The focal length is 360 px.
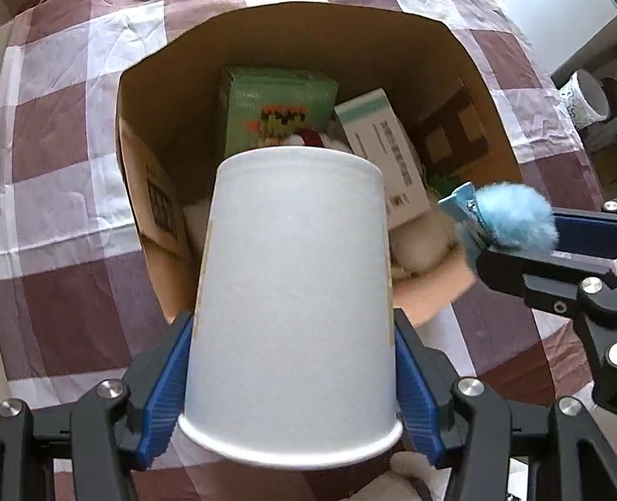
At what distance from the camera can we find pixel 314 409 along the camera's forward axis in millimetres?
83

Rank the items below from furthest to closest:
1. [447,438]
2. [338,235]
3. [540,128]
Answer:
[540,128] > [338,235] > [447,438]

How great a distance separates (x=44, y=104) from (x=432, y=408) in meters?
0.458

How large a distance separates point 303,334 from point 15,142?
42.6 centimetres

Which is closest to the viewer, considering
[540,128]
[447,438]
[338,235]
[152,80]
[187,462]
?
[447,438]

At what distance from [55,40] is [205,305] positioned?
1.497ft

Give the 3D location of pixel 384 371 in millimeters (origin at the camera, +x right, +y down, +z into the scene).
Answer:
(21, 34, 96)

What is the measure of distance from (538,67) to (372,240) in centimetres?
52.4

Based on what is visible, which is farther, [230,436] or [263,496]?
[263,496]

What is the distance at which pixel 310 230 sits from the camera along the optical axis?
0.096 metres

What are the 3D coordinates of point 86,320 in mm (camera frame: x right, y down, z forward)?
(-210, 72, 294)

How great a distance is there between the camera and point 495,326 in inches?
13.82

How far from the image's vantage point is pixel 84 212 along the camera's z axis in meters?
0.310

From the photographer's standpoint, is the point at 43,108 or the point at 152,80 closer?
the point at 152,80

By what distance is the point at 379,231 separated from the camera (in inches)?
4.25

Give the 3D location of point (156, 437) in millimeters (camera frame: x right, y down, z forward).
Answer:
(-37, 47, 75)

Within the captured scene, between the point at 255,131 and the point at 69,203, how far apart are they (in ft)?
0.725

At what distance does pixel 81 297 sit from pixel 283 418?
30.0 cm

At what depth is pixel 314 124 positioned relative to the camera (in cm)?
25.4

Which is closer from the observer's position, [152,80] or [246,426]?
[246,426]

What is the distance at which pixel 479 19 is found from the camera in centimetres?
41.0

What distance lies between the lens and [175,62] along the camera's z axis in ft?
0.642

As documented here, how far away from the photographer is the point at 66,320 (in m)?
0.290
